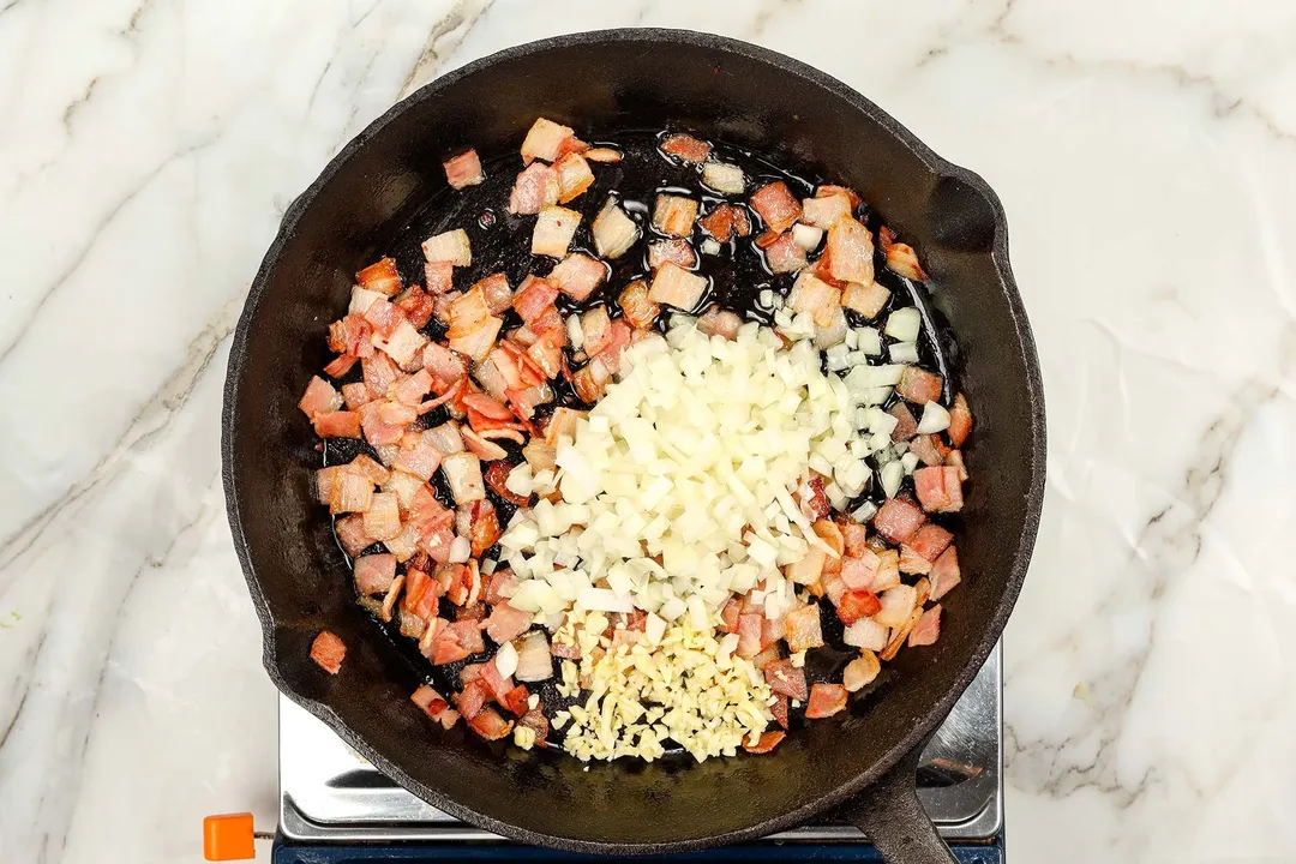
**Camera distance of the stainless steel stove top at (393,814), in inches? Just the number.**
19.5

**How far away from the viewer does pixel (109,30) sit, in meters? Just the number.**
0.545

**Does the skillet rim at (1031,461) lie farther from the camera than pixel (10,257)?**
No.

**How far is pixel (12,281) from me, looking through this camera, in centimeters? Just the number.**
54.7

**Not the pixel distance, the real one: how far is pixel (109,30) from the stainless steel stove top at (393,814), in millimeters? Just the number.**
322

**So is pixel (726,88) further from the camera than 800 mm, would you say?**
No.

